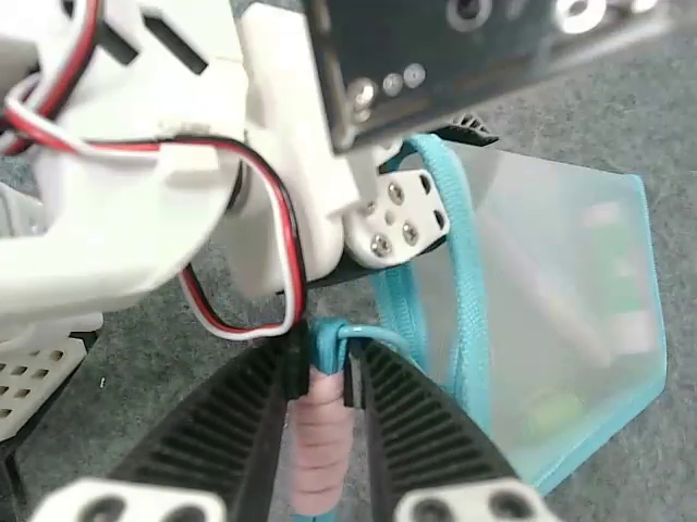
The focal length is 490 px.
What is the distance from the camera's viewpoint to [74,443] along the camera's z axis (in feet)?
0.770

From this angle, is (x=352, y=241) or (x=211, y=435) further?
(x=352, y=241)

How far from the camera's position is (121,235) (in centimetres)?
9.0

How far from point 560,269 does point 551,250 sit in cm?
1.2

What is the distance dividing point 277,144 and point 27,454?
0.217m

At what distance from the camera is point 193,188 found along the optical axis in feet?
0.318

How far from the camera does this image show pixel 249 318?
0.258 metres

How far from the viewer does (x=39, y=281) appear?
8.2 cm

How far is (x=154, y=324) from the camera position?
250mm

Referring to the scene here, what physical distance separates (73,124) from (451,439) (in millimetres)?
90

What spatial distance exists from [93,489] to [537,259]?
0.259m

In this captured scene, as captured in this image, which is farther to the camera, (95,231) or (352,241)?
(352,241)

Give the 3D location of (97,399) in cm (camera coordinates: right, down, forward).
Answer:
(-12.7, 6.7, 24.0)

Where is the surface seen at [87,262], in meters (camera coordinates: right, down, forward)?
(-0.047, 0.000, 0.087)

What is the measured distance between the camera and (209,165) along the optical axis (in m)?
0.097

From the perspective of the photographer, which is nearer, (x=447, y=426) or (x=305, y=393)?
(x=447, y=426)

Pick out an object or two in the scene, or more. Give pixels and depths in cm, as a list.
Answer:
- pouch [555,327]: 28.4 cm

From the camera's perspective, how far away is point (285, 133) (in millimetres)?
111
